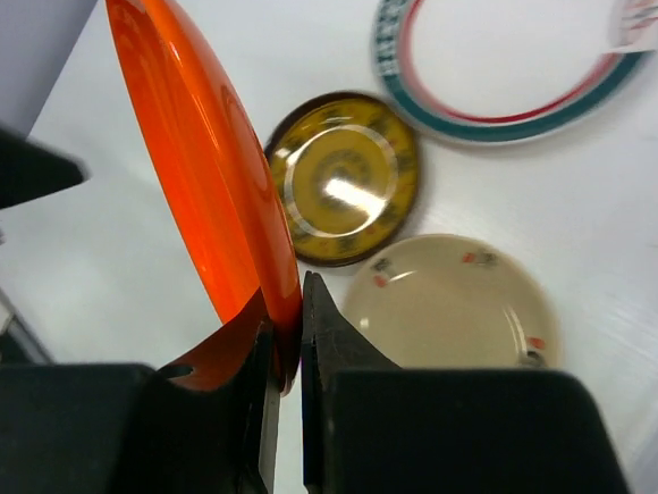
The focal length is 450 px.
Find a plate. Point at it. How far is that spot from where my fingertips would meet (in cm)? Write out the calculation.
Where the fingertips would meet: pixel (295, 282), depth ≈ 14.9 cm
Plate: pixel (438, 300), depth ≈ 32.6 cm
Ahead = object depth - fingertip depth = 32.6 - 14.9 = 17.7 cm
Right of the fingertips ≈ 9.8 cm
Down from the fingertips ≈ 3.6 cm
Total distance = √(ahead² + right² + down²) = √(17.7² + 9.8² + 3.6²) = 20.5 cm
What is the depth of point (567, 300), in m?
0.292
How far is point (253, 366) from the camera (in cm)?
7.8
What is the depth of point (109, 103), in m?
0.535
